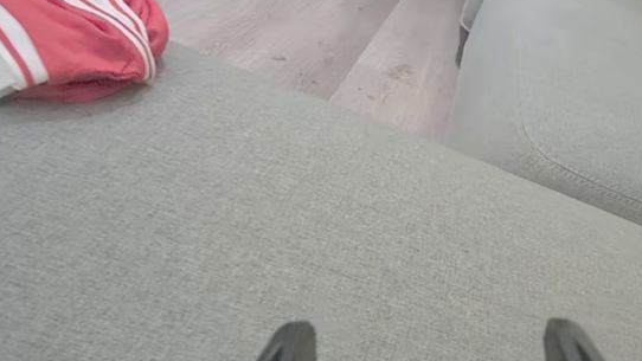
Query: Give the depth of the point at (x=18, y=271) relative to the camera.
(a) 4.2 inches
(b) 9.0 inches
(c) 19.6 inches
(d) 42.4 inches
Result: b
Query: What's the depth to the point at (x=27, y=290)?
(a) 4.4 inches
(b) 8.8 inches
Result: b
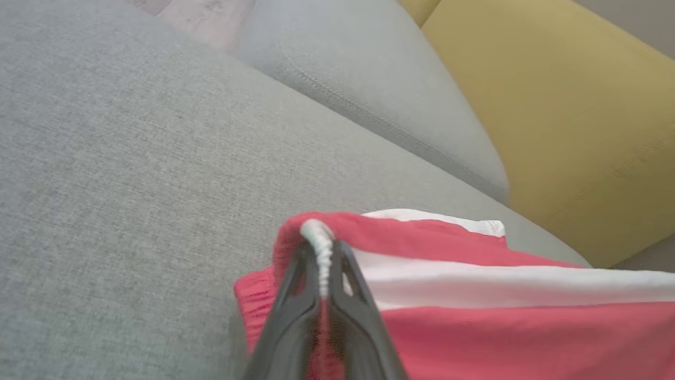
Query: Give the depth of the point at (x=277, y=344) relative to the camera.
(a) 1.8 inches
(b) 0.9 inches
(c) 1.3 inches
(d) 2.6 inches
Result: d
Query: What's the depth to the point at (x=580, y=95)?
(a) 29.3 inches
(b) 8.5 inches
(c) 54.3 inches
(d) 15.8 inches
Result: a
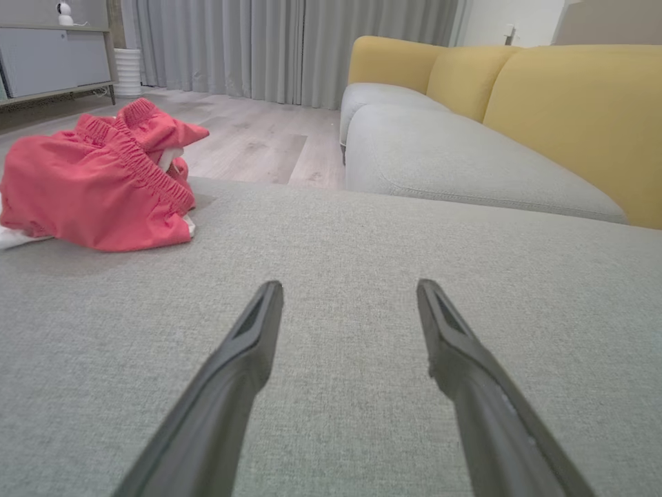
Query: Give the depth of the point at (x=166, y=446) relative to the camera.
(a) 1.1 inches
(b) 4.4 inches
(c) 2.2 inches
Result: c
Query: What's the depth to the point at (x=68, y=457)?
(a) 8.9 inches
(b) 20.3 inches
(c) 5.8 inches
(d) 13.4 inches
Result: c
